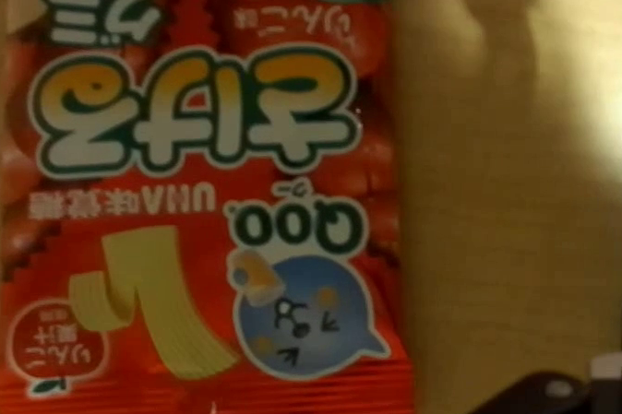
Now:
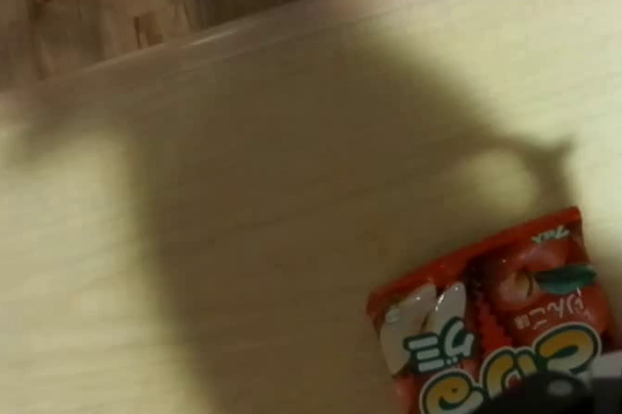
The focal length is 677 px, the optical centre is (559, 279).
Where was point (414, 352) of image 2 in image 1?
[54, 9]
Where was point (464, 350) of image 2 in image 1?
[136, 31]
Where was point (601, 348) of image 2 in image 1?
[353, 95]
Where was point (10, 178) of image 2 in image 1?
out of view
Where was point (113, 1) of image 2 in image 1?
out of view
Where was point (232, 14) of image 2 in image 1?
out of view
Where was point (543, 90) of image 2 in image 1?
out of view
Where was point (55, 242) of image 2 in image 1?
out of view
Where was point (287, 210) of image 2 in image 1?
out of view
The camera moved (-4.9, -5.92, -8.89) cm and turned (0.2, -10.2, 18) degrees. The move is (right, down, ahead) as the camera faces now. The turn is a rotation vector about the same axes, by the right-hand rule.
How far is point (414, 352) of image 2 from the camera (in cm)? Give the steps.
Match in image 1: (54, 9)
Lens distortion: small
Corrected for the turn = (54, 9) rotated by (-0.2, 10.2, -18) degrees = (171, 174)
Disparity in x = 171 − 414 = -243 px
Pixels from centre = 171 − 559 = -388 px
Depth = (focal length × move right − pixels from centre × move ahead) ÷ disparity = (677 × (-4.9) − (-388) × (-8.89)) ÷ (-243) = (-3317.3 − 3449.32) ÷ (-243) = -6766.62 ÷ (-243) = 27.8 cm
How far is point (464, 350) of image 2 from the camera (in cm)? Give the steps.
Match in image 1: (136, 31)
Lens distortion: small
Corrected for the turn = (136, 31) rotated by (-0.2, 10.2, -18) degrees = (239, 168)
Disparity in x = 239 − 464 = -225 px
Pixels from centre = 239 − 559 = -320 px
Depth = (focal length × move right − pixels from centre × move ahead) ÷ disparity = (677 × (-4.9) − (-320) × (-8.89)) ÷ (-225) = (-3317.3 − 2844.8) ÷ (-225) = -6162.1 ÷ (-225) = 27.4 cm
